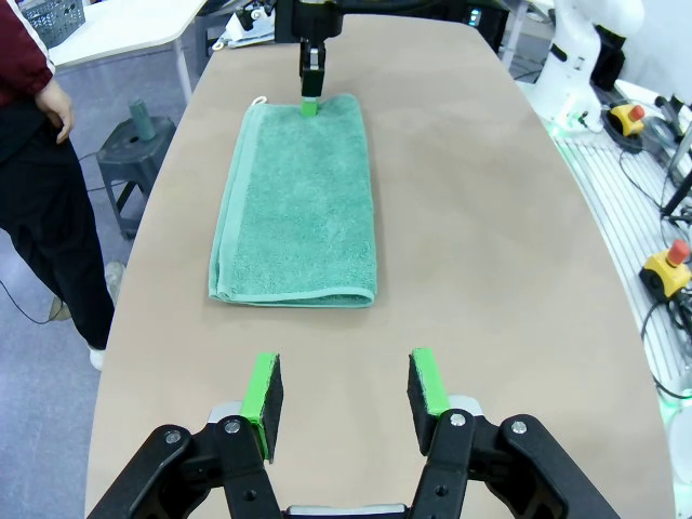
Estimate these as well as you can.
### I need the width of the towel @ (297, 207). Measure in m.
roughly 0.180 m

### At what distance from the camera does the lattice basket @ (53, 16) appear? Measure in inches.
roughly 29.9 in

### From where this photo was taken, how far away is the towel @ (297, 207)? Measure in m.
roughly 0.445 m

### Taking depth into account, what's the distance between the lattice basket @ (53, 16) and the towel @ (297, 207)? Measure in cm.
roughly 111.6 cm

